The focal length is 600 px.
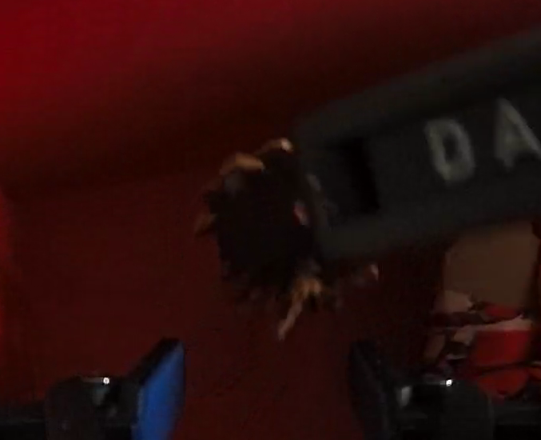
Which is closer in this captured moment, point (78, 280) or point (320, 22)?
point (320, 22)

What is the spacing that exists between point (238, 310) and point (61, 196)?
81mm

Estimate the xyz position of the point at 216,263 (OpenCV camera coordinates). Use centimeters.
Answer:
(-2.0, 1.6, 22.0)

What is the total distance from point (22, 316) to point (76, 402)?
0.121m

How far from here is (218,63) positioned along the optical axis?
16.5cm

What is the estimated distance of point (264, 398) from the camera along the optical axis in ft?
0.677

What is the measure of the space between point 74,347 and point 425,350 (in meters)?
0.123

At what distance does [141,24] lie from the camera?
14.0 cm

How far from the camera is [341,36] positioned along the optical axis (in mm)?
165

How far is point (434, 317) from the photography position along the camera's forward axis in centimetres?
19.0

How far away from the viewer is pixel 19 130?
172mm

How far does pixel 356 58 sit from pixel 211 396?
0.125 m

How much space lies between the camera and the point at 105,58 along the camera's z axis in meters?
0.149

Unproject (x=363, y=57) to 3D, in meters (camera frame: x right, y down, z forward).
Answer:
(0.029, -0.051, 0.179)

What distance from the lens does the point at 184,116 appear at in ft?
0.624

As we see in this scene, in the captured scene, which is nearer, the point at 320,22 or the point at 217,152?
the point at 320,22

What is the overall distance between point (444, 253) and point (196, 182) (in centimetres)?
9.8

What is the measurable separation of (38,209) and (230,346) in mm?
91

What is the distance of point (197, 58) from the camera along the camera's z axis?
0.161 m

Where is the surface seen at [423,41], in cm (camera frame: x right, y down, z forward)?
(4.8, -5.6, 17.7)
